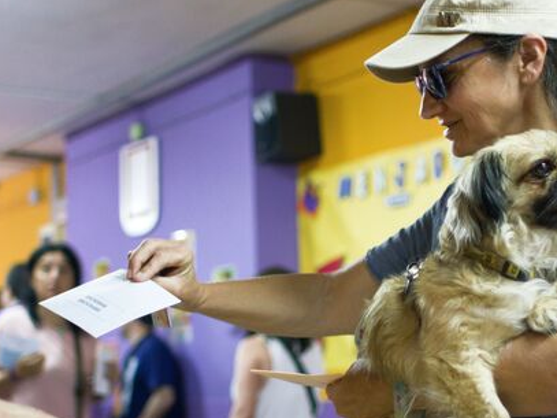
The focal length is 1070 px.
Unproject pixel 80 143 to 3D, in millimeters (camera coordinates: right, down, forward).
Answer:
(-1630, -540, 8760)

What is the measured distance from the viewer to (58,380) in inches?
182

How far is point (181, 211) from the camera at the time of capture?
23.5 ft

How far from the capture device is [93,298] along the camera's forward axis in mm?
1753

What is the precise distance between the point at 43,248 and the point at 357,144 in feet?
6.31

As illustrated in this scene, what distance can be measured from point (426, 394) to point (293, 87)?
198 inches

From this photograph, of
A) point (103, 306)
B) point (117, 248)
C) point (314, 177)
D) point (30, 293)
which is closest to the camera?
point (103, 306)

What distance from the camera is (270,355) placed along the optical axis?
16.7ft

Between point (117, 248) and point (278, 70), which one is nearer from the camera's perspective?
point (278, 70)

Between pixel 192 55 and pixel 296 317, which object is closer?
pixel 296 317

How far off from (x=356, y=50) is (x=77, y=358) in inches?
96.5

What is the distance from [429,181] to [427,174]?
0.12 ft

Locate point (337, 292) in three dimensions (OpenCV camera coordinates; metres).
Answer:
(0.12, 0.17, 2.15)

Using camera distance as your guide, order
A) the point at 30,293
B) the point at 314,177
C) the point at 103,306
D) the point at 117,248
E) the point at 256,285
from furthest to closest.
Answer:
the point at 117,248 > the point at 314,177 > the point at 30,293 > the point at 256,285 > the point at 103,306

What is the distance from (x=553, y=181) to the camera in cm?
169

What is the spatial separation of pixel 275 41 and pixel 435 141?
1.32 metres

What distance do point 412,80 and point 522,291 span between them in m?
0.53

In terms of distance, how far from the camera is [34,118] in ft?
27.6

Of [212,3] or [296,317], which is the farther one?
[212,3]

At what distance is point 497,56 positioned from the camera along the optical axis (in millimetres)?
1739

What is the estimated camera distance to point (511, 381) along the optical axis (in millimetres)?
1478

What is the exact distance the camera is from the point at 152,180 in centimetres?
753

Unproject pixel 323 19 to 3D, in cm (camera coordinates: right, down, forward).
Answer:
(25, -103, 579)
